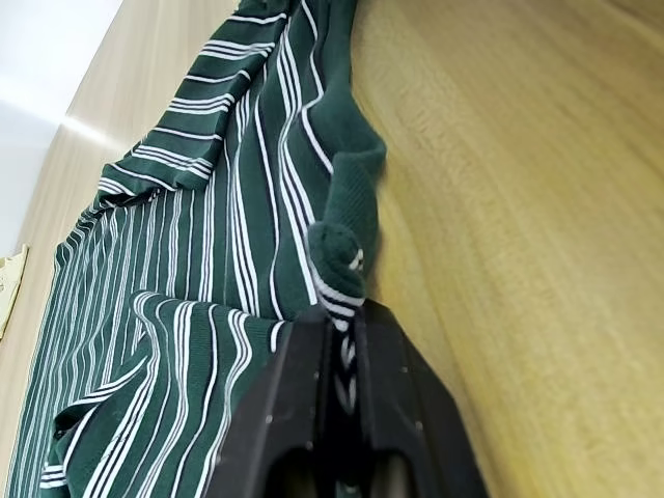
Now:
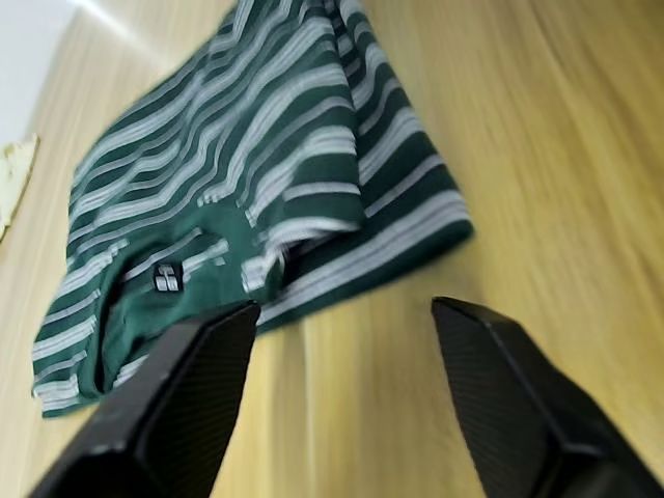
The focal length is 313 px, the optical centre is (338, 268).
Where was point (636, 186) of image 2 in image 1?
out of view
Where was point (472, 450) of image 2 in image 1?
on the gripper
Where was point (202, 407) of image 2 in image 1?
on the gripper
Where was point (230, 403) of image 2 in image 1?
on the gripper
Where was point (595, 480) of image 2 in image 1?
on the gripper
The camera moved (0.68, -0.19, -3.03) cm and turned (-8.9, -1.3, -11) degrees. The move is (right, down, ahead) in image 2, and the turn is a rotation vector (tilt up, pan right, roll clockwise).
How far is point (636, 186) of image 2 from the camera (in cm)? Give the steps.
Same point in image 1: out of view, so can't triangulate
Depth ≈ 9.5 cm
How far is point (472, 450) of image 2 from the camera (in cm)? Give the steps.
Same point in image 1: it moves with the camera, so can't triangulate
Depth ≈ 7.7 cm
